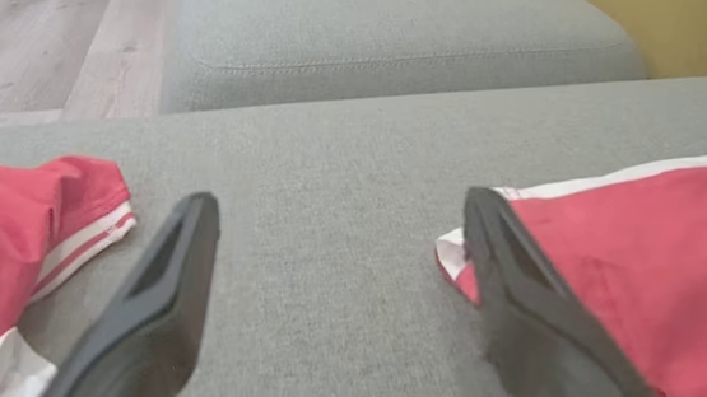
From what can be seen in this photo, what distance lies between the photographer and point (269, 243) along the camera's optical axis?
322 millimetres

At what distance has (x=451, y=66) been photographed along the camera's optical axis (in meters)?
0.678

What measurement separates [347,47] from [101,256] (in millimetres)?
422

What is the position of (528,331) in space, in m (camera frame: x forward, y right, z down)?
(0.080, 0.022, 0.017)

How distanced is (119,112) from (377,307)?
1.127m

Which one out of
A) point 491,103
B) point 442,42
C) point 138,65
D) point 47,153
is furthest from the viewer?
point 138,65

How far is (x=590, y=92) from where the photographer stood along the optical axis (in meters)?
0.499

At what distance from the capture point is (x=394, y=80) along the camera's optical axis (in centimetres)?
66.8

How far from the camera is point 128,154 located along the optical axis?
407 mm

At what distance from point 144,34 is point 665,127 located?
4.959 feet

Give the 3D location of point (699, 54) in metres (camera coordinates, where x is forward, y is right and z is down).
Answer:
(0.726, 0.409, -0.171)

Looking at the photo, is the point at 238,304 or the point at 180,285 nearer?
the point at 180,285

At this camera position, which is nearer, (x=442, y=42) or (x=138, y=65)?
(x=442, y=42)

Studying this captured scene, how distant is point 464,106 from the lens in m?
0.471

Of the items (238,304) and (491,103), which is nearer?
(238,304)

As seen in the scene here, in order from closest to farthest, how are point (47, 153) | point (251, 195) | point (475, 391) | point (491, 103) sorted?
point (475, 391)
point (251, 195)
point (47, 153)
point (491, 103)

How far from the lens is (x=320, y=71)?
0.653 meters

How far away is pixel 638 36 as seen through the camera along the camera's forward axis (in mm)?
801

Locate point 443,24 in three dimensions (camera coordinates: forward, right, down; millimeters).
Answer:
(701, 104, -199)

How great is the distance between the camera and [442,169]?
0.382m

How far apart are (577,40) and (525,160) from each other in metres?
0.395

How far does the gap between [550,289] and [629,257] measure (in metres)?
0.170

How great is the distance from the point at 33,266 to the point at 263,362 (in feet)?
0.336
